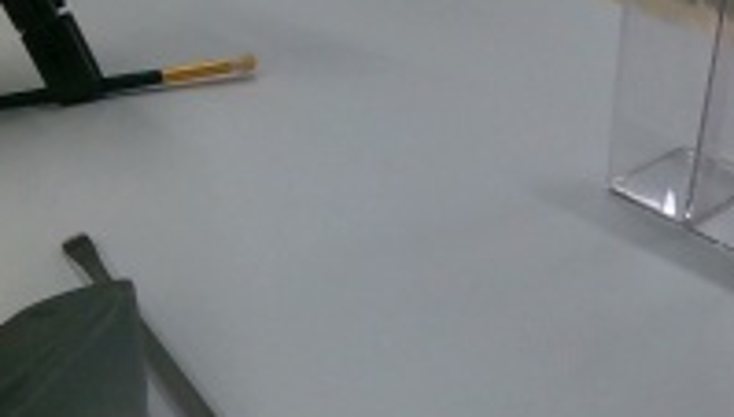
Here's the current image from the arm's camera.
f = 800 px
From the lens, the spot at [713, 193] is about 11.0 in away.
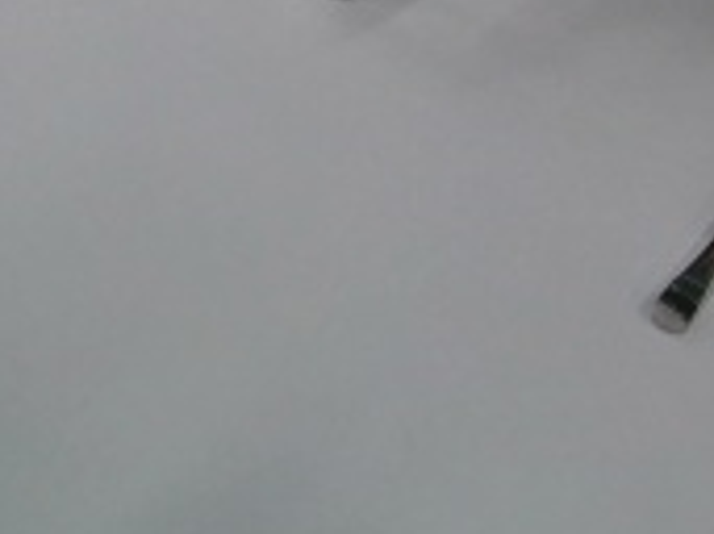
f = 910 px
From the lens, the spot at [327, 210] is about 11.5 in away.
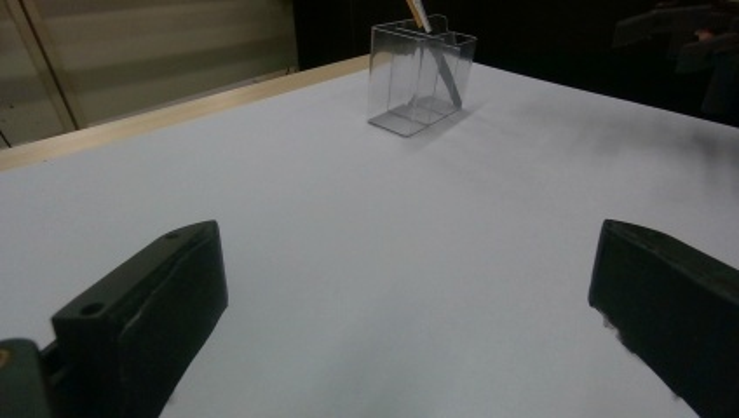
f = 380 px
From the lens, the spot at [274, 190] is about 12.2 in away.
